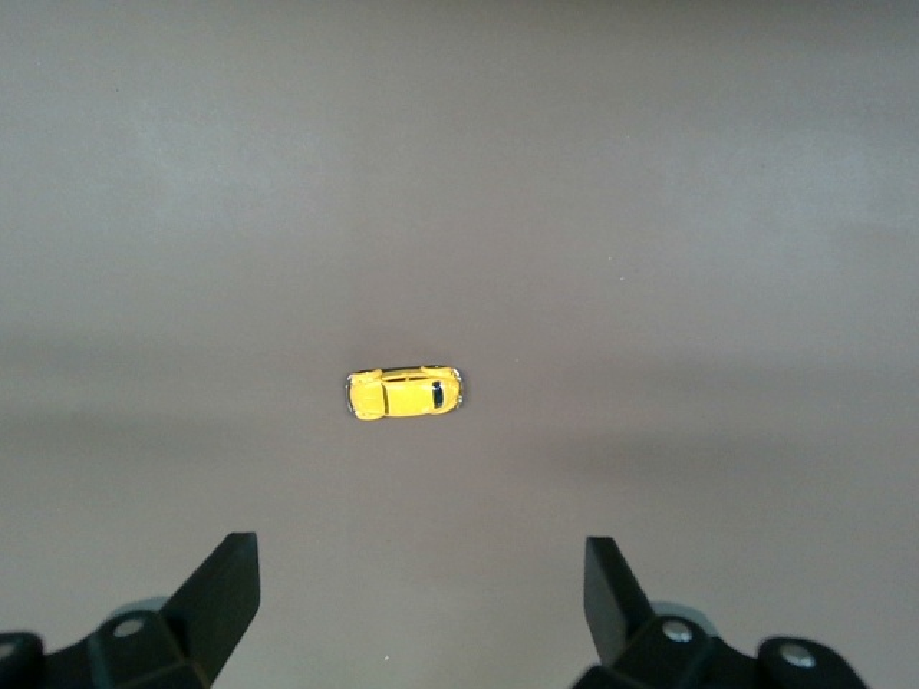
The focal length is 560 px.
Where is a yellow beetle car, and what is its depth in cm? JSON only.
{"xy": [420, 391], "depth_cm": 51.7}
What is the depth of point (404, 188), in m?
0.51
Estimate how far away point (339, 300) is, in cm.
53.4
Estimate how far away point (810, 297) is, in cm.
53.5
